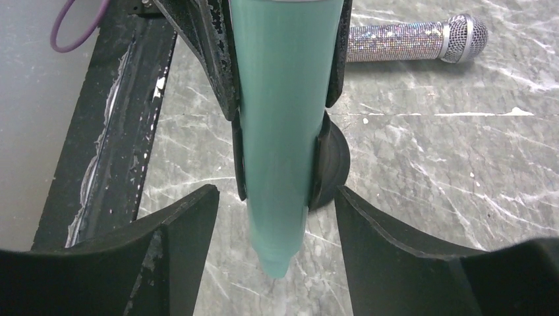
Prompt: What's the spatial distance between the spot at pixel (x=109, y=64) and the spot at pixel (x=59, y=62)?
[A] 3.2 inches [B] 5.9 inches
Response: [A]

Prompt: Note to self: check how much farther the spot at pixel (x=59, y=62) is from the camera than the spot at pixel (x=209, y=66).
[A] 5.9 inches [B] 43.9 inches [C] 22.5 inches [D] 11.5 inches
Response: [D]

Prompt: How far is the spot at pixel (x=495, y=196) from the spot at pixel (x=428, y=134)?
[A] 5.5 inches [B] 8.8 inches [C] 14.1 inches [D] 3.5 inches
Response: [D]

Prompt: At what distance from the camera does the spot at pixel (x=245, y=35) appear?
[A] 1.0 inches [B] 3.6 inches [C] 0.5 inches [D] 1.9 inches
Response: [B]

Prompt: How far is the spot at pixel (x=113, y=212) from where the picture was taken?
[A] 12.8 inches [B] 27.9 inches [C] 5.9 inches
Response: [A]

